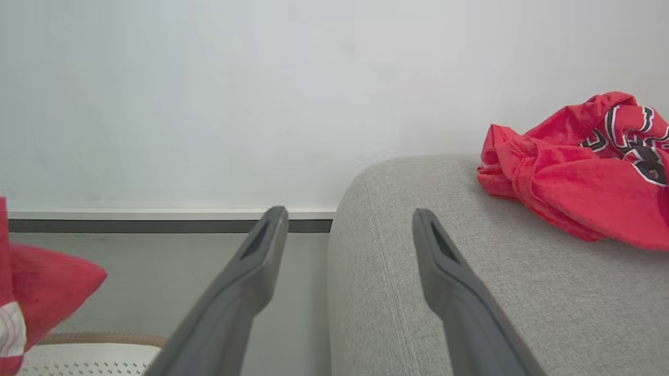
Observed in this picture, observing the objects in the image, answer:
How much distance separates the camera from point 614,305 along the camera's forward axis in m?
0.20

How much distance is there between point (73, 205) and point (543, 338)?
0.91 metres

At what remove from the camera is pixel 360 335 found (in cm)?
27.0

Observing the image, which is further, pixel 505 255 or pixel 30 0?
pixel 30 0

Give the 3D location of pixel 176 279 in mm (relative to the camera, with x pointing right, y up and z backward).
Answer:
(-331, -192, -674)

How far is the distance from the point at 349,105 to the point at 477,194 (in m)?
0.38

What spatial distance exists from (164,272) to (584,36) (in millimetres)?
979

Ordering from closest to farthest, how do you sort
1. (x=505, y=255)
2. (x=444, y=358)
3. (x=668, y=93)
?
(x=444, y=358), (x=505, y=255), (x=668, y=93)

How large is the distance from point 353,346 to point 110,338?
0.34 m

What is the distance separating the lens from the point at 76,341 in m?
0.40

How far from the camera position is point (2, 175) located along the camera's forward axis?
0.69 metres

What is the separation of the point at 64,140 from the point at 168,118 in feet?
0.73

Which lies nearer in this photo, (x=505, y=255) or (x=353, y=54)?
(x=505, y=255)

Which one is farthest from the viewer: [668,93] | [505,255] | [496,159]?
[668,93]

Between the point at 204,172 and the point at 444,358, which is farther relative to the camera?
the point at 204,172

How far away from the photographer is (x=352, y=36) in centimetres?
57.3

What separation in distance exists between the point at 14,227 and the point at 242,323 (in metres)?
1.00

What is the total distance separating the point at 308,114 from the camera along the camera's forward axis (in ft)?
2.12

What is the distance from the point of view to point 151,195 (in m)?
0.73

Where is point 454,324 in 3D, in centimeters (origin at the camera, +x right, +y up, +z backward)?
(2.8, -3.2, -7.2)

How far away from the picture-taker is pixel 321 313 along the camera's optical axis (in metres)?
0.61

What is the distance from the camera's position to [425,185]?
362mm

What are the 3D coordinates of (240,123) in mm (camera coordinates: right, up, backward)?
(-189, 129, -654)
